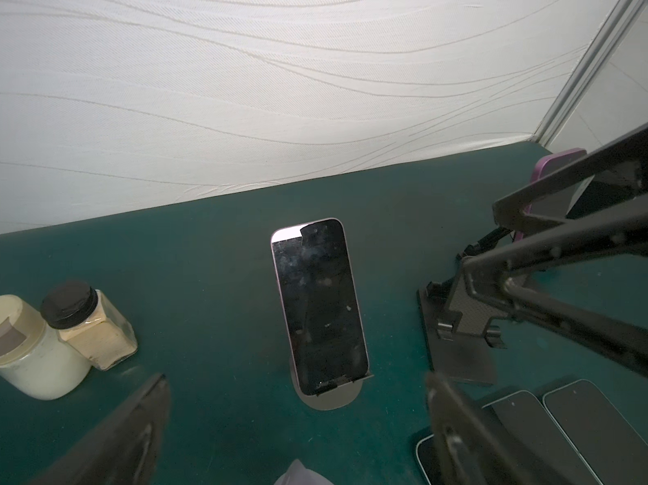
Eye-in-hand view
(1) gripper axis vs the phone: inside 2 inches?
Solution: no
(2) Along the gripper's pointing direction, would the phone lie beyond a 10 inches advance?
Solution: no
